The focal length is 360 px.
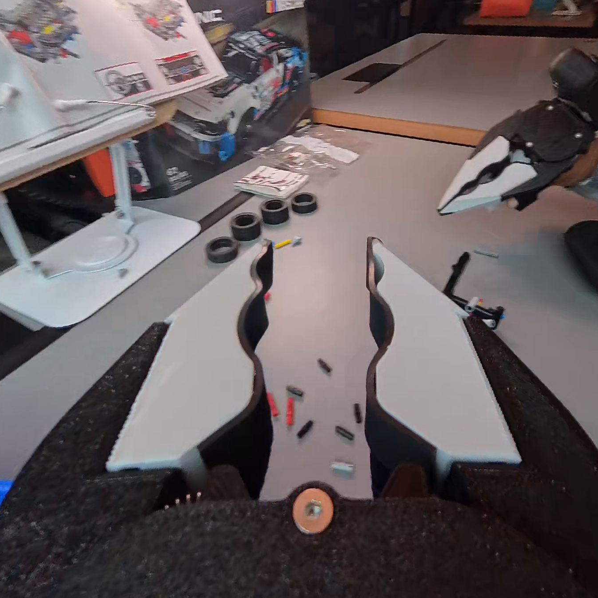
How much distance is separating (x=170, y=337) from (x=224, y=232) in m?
0.454

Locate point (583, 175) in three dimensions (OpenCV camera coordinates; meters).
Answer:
(0.313, -0.136, 0.357)

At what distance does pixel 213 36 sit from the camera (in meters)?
0.549

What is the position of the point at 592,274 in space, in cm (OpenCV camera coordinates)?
(33.1, -2.8, 37.0)

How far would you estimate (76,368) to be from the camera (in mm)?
373

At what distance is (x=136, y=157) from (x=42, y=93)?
0.720 ft

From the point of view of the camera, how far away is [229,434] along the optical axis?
6.9 centimetres

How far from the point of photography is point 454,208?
1.278ft

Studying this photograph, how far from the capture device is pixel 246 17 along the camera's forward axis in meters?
0.572

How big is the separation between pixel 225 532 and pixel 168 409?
0.029 meters

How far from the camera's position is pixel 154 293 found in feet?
1.454

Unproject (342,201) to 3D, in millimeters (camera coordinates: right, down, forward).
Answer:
(74, -160, 565)

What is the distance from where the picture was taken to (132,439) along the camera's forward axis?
0.070m

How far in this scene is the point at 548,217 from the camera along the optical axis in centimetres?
48.1

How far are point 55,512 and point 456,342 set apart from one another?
0.272 feet

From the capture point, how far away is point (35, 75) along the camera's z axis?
1.154ft
